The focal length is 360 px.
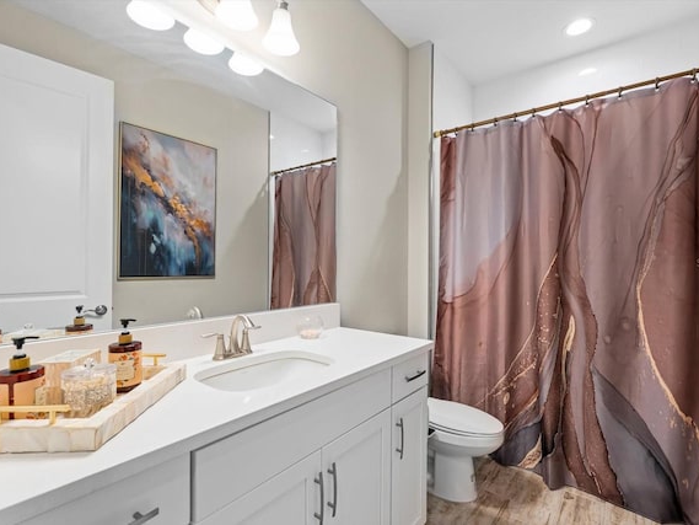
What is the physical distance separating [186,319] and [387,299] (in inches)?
45.8

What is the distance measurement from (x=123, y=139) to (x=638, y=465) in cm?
243

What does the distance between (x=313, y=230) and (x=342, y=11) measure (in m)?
1.12

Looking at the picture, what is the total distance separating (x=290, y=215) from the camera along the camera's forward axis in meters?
1.59

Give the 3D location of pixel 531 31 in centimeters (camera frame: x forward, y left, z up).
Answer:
(203, -102, 129)

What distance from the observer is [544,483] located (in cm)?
187

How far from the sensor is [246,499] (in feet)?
2.59

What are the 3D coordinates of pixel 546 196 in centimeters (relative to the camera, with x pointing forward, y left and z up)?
(188, -101, 34)

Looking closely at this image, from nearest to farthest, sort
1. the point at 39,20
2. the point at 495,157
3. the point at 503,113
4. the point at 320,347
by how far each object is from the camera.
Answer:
the point at 39,20, the point at 320,347, the point at 495,157, the point at 503,113

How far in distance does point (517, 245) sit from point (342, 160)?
105 cm

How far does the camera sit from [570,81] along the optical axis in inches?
88.7

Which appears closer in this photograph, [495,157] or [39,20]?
[39,20]

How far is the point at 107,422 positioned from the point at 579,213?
2015 mm

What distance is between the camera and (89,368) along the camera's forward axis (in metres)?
0.74

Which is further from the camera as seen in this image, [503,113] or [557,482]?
[503,113]

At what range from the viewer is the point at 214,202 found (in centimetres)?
130

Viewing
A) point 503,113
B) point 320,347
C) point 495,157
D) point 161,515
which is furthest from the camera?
point 503,113

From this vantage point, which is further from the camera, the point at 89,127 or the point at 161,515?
the point at 89,127

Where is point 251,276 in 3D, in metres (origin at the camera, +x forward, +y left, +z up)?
(1.43, 0.39, -0.05)

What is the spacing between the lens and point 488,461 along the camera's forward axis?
2.07 m

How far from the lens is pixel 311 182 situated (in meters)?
1.69

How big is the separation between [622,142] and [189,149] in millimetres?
1884

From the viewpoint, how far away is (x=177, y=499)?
0.67 meters
